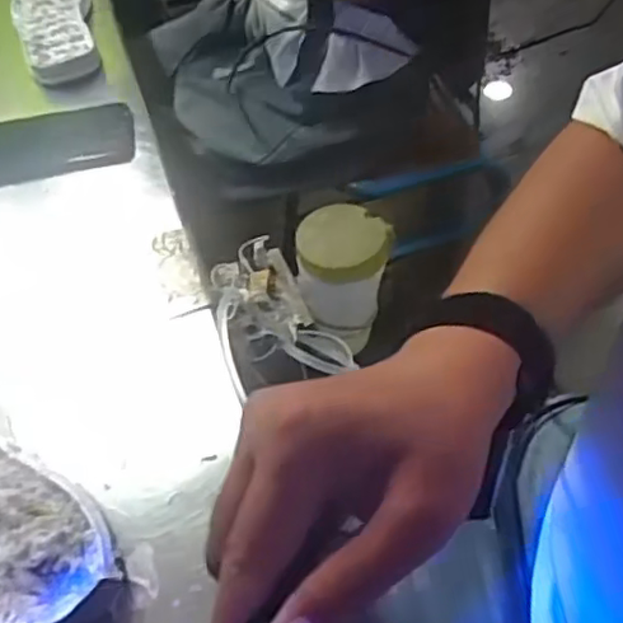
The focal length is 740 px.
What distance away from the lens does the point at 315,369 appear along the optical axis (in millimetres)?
534

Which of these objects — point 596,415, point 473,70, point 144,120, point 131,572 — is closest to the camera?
point 596,415

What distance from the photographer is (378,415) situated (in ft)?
0.859

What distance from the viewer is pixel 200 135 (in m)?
0.864

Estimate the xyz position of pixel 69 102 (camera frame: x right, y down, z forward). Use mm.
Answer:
(-228, -198, 702)

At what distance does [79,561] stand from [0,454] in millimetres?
97

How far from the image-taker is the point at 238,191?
88.0cm

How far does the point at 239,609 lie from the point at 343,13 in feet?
2.169

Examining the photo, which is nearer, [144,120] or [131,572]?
[131,572]

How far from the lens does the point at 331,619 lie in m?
0.246

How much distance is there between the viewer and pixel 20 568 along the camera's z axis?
0.417 metres

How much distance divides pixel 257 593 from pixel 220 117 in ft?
2.348

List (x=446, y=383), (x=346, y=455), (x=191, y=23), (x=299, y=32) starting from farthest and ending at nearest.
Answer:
1. (x=191, y=23)
2. (x=299, y=32)
3. (x=446, y=383)
4. (x=346, y=455)

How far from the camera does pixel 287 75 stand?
810 mm

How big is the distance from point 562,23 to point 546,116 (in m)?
0.605

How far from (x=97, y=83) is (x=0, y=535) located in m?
0.445

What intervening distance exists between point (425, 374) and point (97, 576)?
240 millimetres

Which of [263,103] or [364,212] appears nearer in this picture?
[364,212]

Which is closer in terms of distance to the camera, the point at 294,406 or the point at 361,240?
the point at 294,406

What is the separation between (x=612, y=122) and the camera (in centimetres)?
37.9

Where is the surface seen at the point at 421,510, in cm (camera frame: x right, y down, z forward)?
(3.6, 6.5, 24.7)

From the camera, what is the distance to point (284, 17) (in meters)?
0.824

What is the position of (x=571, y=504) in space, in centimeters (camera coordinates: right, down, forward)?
(13.8, 10.2, 39.3)
